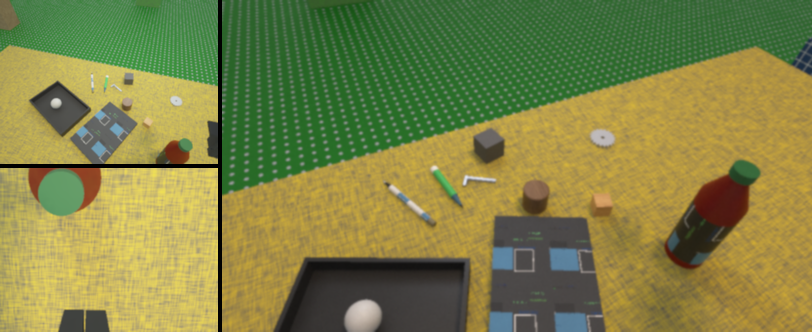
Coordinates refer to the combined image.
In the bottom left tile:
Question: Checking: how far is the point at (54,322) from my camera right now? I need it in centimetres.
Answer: 47.0 cm

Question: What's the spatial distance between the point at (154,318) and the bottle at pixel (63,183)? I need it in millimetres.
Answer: 325 mm

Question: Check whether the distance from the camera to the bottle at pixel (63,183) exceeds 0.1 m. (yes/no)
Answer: yes

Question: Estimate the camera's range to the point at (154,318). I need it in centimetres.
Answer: 48.2 cm

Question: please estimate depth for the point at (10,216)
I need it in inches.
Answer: 15.9 in

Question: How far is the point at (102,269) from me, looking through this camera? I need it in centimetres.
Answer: 44.5 cm

